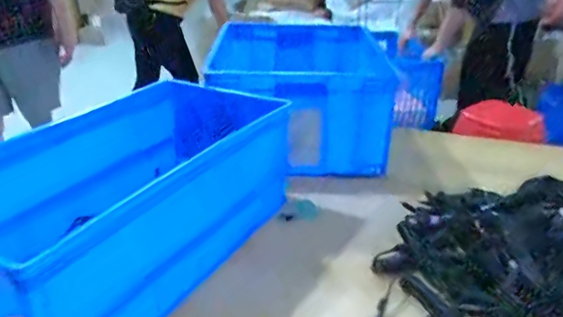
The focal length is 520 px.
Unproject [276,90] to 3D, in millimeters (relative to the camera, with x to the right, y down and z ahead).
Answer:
(-10, -141, 1079)

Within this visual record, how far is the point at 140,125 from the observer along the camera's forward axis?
1.043 m

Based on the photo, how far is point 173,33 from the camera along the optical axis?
2.721m

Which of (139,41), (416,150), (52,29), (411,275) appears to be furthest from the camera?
(139,41)

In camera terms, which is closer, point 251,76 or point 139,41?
point 251,76

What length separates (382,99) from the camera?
42.89 inches

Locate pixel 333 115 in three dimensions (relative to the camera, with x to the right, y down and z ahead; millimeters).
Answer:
(109, -90, 1098)

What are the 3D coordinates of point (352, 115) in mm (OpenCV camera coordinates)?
(150, -90, 1100)

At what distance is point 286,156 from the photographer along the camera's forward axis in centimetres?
110.7

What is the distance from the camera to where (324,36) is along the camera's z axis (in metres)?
1.493

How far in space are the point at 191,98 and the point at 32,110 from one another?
1.336 metres

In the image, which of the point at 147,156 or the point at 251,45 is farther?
the point at 251,45

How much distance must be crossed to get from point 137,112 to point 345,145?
1.437ft

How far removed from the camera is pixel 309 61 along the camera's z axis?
1.538 m

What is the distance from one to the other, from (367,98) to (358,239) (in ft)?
0.959

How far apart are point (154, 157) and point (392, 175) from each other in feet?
2.020

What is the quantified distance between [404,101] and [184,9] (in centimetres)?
126.2

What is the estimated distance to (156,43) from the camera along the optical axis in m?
2.728

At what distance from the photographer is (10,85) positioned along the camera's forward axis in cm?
200.6

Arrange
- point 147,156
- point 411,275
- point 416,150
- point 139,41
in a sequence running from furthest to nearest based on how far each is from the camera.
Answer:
point 139,41 > point 416,150 > point 147,156 > point 411,275

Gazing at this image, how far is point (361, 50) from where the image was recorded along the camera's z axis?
1507 millimetres

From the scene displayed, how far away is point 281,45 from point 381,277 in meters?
0.882

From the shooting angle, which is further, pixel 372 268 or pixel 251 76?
pixel 251 76
